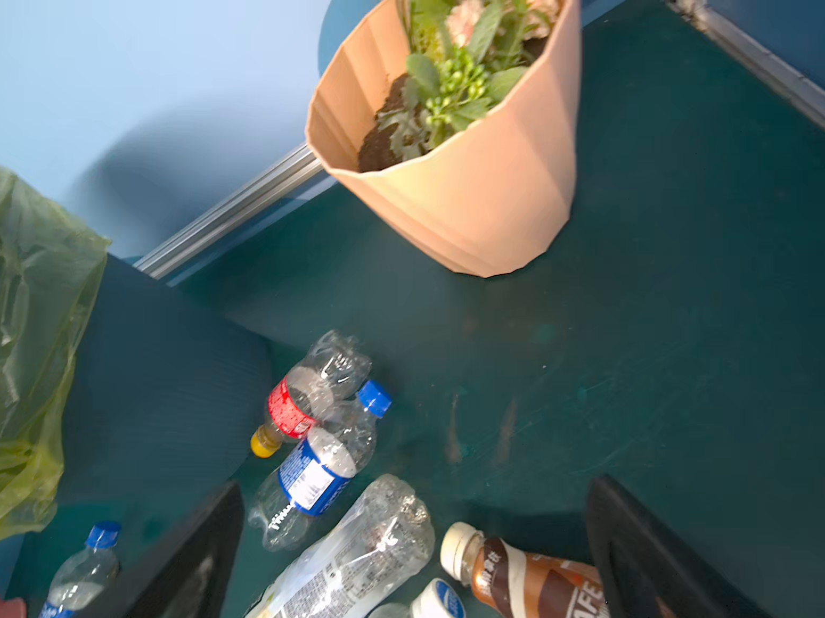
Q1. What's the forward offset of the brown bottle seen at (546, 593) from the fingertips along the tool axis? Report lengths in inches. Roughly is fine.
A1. 2 inches

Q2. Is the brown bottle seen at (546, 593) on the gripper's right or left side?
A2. Right

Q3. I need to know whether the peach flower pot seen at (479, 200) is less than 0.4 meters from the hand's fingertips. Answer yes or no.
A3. Yes

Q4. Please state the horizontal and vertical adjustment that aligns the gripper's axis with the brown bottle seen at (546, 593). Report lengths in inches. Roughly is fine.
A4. Right by 3 inches, down by 6 inches

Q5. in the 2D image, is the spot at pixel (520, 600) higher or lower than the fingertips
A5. Lower

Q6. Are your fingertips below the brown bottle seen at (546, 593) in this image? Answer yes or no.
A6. No

